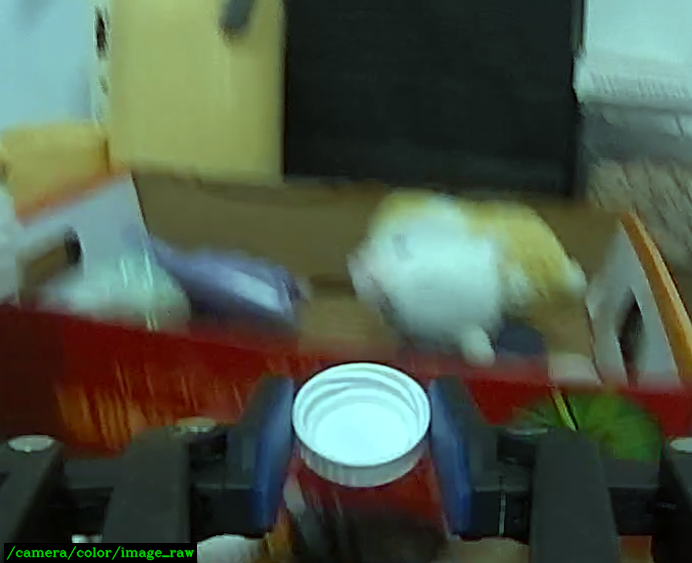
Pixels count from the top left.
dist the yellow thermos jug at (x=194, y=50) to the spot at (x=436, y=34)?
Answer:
20 centimeters
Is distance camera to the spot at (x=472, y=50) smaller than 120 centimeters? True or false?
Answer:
true
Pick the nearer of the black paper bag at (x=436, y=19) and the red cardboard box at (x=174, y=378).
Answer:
the red cardboard box
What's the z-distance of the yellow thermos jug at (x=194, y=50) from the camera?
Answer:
52 centimeters
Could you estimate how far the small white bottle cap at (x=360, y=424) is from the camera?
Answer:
12 centimeters
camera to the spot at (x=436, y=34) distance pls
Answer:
59 centimeters
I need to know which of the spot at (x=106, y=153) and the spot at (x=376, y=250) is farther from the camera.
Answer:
the spot at (x=106, y=153)
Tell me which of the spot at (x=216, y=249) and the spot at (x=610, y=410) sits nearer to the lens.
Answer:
the spot at (x=610, y=410)
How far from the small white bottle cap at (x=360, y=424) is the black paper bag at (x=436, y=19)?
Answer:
52 centimeters
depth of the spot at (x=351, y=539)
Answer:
25 centimeters
